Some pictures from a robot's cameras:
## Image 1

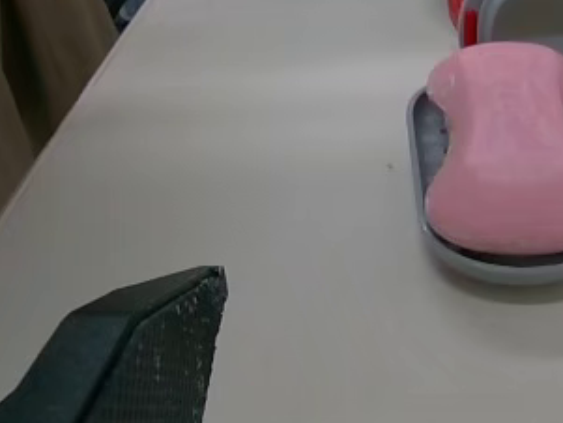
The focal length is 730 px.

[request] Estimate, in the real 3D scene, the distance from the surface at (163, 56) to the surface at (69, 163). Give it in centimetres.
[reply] The 3D distance between the surface at (163, 56) and the surface at (69, 163) comes to 8.1 cm.
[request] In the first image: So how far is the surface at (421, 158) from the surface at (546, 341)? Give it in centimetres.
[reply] The 3D distance between the surface at (421, 158) and the surface at (546, 341) comes to 8.0 cm.
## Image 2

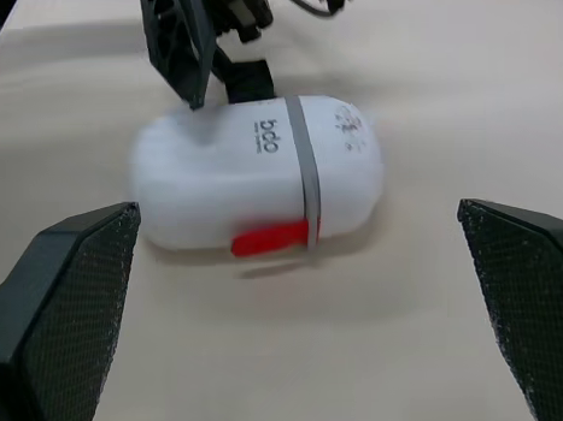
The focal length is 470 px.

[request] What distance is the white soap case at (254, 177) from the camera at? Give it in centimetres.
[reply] In camera coordinates, the white soap case at (254, 177) has a depth of 19.2 cm.
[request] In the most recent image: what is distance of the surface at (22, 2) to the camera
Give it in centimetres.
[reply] Looking through the camera, the surface at (22, 2) is about 50.8 cm away.
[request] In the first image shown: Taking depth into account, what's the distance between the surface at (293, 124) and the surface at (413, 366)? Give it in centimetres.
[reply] The actual distance between the surface at (293, 124) and the surface at (413, 366) is close to 12.0 cm.
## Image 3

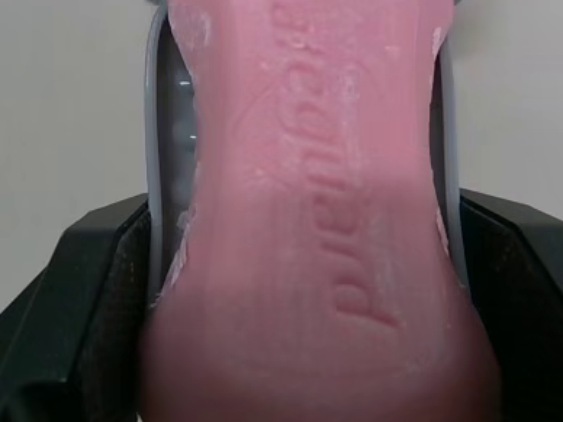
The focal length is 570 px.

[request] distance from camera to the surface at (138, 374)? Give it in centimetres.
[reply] Seen from the camera, the surface at (138, 374) lies at a depth of 7.6 cm.
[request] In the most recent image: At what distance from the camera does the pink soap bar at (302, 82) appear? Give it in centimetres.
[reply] From the lens, the pink soap bar at (302, 82) is about 7.5 cm away.
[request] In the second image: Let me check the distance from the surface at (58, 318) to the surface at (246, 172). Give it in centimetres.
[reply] The direct distance between the surface at (58, 318) and the surface at (246, 172) works out to 13.5 cm.
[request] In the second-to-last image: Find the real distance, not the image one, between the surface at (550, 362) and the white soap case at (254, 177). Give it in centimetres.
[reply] A string stretched from the surface at (550, 362) to the white soap case at (254, 177) would measure 13.3 cm.
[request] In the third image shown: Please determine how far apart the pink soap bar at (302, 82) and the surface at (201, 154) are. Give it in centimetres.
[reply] The direct distance between the pink soap bar at (302, 82) and the surface at (201, 154) works out to 1.8 cm.
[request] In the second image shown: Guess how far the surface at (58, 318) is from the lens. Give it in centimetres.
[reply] The depth of the surface at (58, 318) is 6.4 cm.
